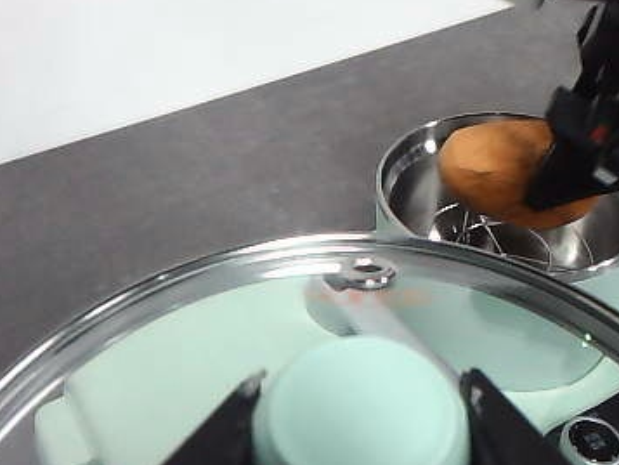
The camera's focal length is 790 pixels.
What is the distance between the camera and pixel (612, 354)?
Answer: about 16.1 cm
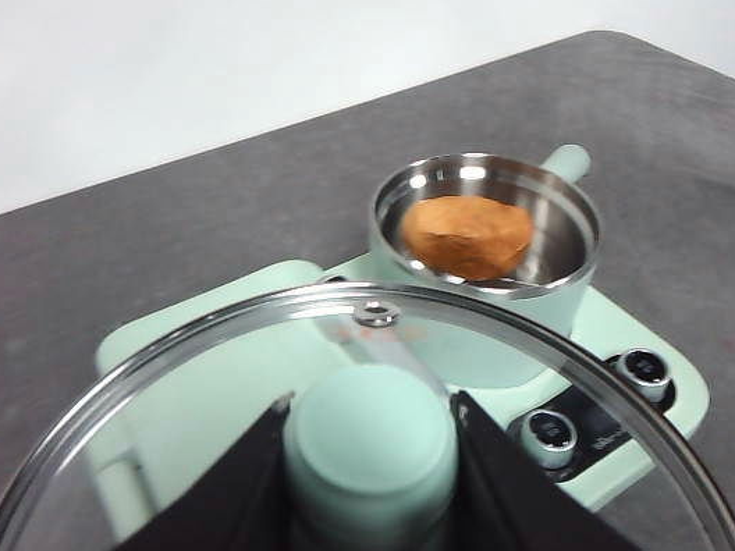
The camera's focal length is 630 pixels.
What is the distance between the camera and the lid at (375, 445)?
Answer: about 9.5 cm
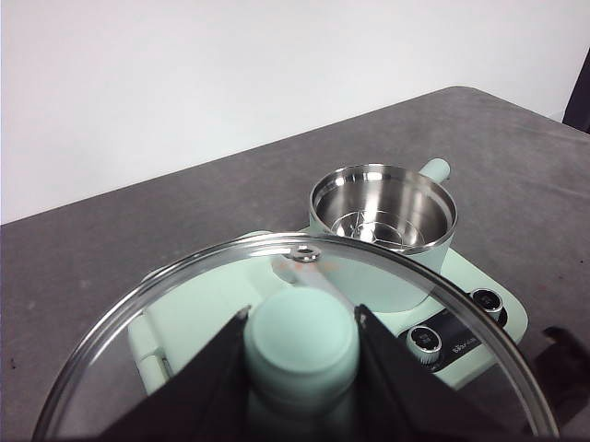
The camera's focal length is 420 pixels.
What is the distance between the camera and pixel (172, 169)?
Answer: about 76.2 cm
